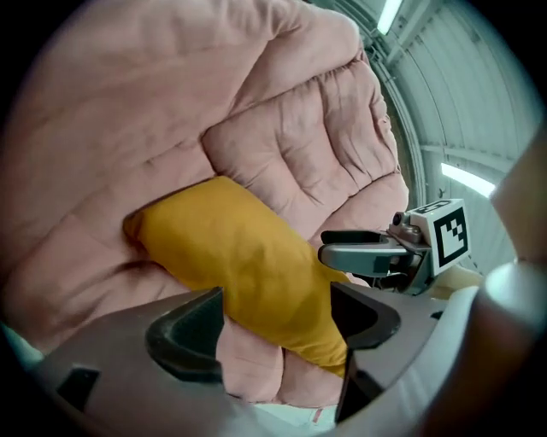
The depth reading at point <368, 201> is 13.6 in.
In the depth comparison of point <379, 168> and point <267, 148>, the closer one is point <267, 148>.
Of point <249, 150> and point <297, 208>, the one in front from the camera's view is point <249, 150>.
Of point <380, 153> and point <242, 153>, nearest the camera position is point <242, 153>.
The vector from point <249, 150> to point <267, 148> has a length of 1.6 in.
